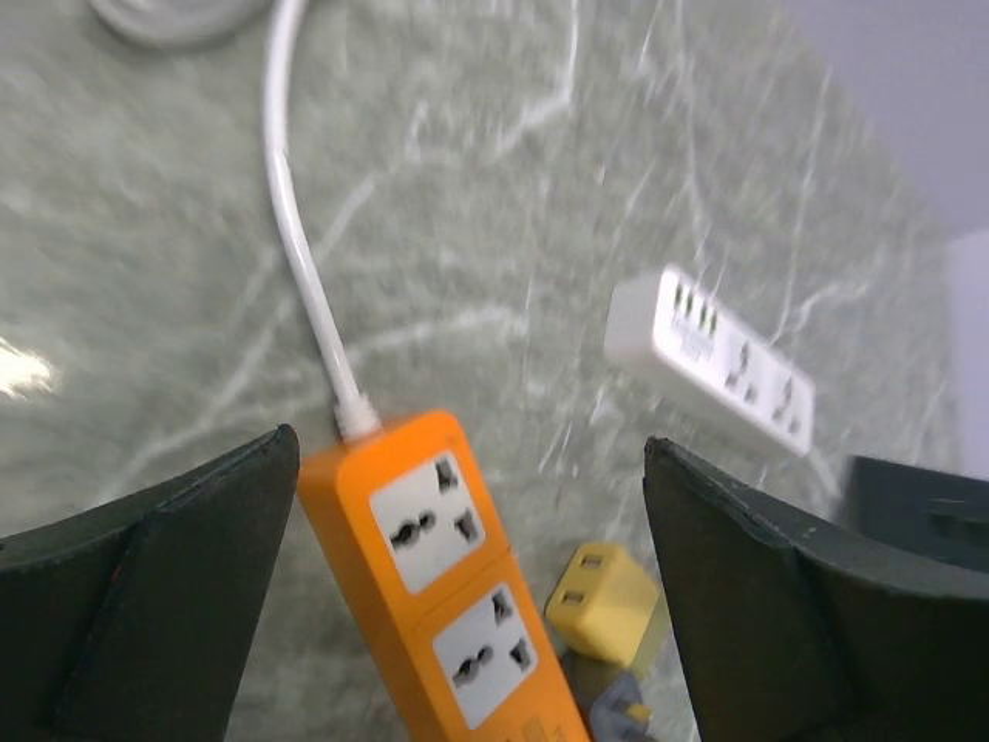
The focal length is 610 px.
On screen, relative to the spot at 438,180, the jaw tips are lower.
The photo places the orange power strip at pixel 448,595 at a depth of 7.6 inches.
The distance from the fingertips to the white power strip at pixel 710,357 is 7.8 inches.
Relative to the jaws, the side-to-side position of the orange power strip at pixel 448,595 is 0.3 inches left.
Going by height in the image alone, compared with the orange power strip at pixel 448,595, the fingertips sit higher.
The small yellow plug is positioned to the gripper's right.
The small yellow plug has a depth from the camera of 9.7 inches.
